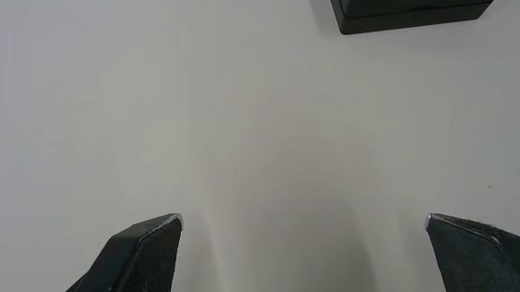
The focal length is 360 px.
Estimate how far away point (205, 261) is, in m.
0.131
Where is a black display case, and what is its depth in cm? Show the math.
Position in the image: (366, 6)
Edge pixels: (332, 4), (488, 4)
Span in pixels = 488 - 332 = 156 px
Physical span: about 7.1 cm
Depth = focal length * physical span / span in pixels = 360 * 7.1 / 156 = 16.4 cm
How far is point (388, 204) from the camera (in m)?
0.136
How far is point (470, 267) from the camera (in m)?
0.079
